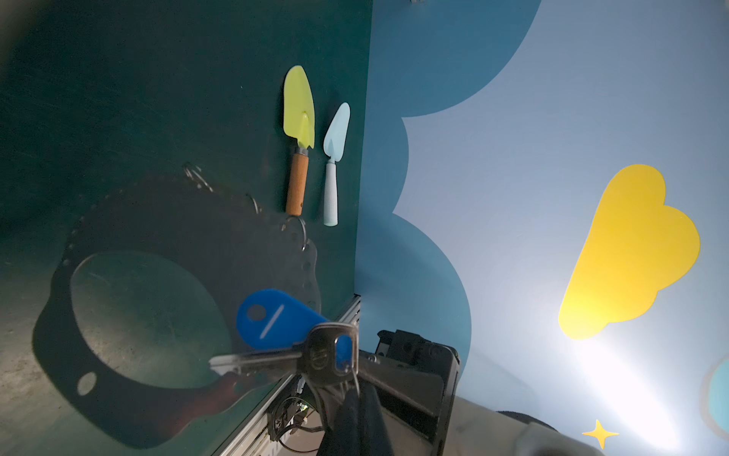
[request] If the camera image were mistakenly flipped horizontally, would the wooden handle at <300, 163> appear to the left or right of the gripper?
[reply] Right
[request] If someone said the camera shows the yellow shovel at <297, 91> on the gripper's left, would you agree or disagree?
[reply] Agree
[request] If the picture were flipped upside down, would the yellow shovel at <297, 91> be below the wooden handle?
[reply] Yes
